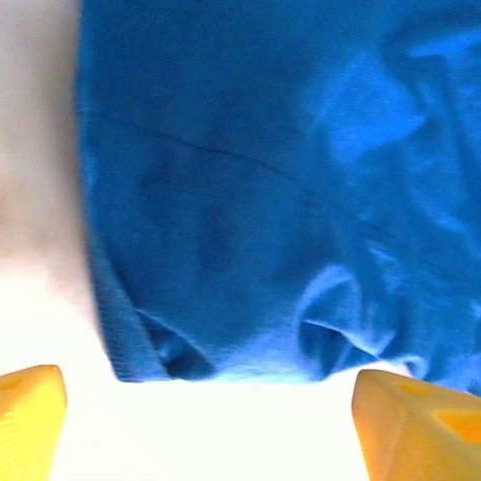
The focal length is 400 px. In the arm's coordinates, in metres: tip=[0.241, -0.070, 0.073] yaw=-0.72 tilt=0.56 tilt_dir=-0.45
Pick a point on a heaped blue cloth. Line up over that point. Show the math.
Heaped blue cloth: at (307, 167)
Where the gripper would land: (132, 304)
Offset right in the image ≈ 0.075 m
Offset up in the image ≈ 0.042 m
Image right, in the arm's axes = (cos(yaw), sin(yaw)) = (cos(-0.72), sin(-0.72)) = (0.752, -0.659)
Image up, in the arm's axes = (-sin(yaw), cos(yaw)) = (0.659, 0.752)
Move = offset right * image right + offset up * image up = 0.075 * (0.752, -0.659) + 0.042 * (0.659, 0.752) = (0.084, -0.018) m
Target = tip + move = (0.241, -0.070) + (0.084, -0.018) = (0.325, -0.088) m
Distance to move = sqrt(0.084^2 + (-0.018)^2) = 0.086 m
Already lined up (within 0.02 m)? 0.086 >= 0.02, so no
